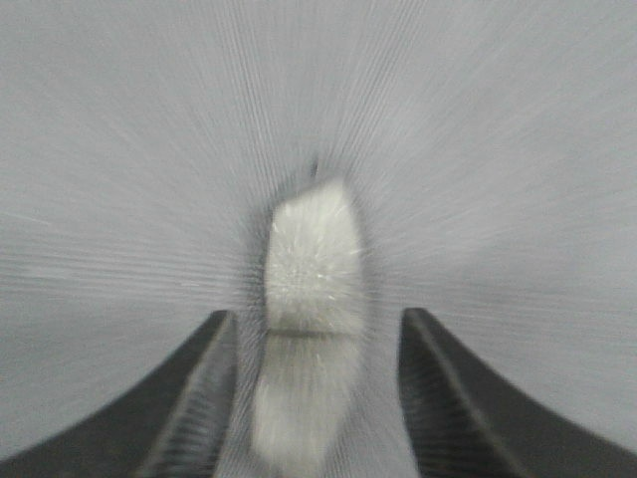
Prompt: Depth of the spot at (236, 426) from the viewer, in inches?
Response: approx. 7.5 inches

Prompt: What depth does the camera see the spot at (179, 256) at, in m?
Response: approx. 0.185 meters

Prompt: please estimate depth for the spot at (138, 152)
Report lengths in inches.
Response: approx. 7.1 inches

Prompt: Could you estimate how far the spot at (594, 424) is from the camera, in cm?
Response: approx. 20.1 centimeters

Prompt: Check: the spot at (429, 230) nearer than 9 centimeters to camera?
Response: no

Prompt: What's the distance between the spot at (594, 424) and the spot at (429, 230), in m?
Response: approx. 0.105 meters

